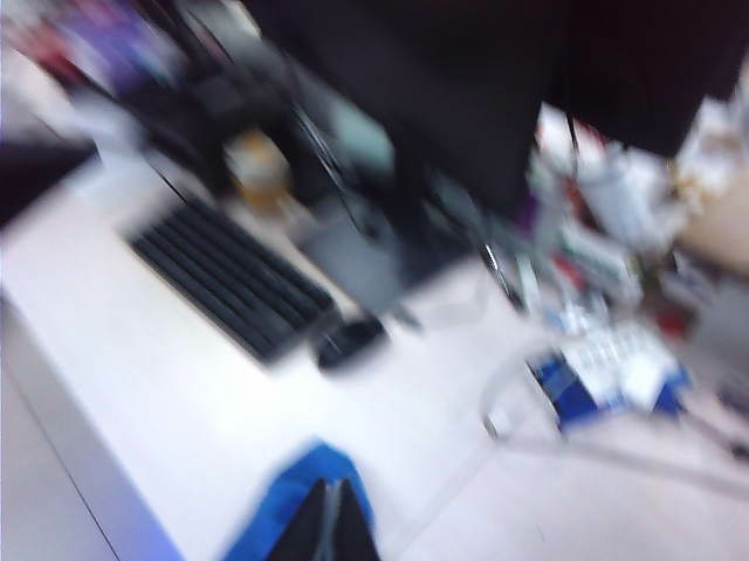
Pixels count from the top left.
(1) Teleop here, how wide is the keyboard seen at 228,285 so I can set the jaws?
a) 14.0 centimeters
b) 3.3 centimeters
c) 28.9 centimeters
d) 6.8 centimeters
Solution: a) 14.0 centimeters
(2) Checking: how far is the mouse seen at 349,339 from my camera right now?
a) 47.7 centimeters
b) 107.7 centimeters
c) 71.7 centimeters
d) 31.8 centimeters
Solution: c) 71.7 centimeters
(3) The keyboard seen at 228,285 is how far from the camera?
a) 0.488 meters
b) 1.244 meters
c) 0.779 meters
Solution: c) 0.779 meters
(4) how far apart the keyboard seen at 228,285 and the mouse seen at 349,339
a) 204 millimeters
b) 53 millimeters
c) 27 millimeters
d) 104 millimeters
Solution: a) 204 millimeters
